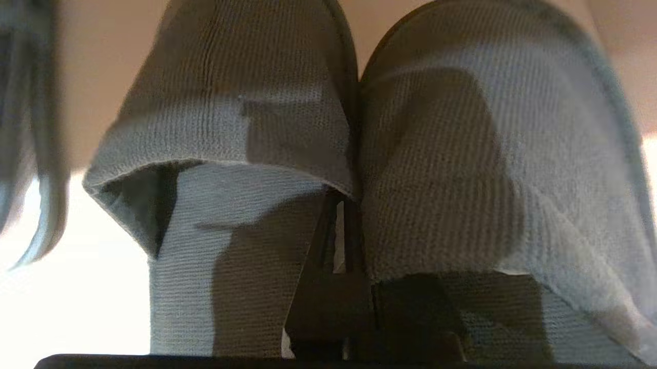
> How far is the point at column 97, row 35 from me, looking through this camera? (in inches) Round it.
9 inches.
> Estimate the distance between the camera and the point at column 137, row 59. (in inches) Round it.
10 inches.
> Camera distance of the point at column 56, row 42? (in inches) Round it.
9 inches.
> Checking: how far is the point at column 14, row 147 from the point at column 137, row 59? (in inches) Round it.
4 inches.
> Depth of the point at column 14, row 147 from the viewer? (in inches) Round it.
8 inches.
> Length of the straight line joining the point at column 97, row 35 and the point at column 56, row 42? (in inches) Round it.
1 inch.
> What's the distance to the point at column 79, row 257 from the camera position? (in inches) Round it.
9 inches.
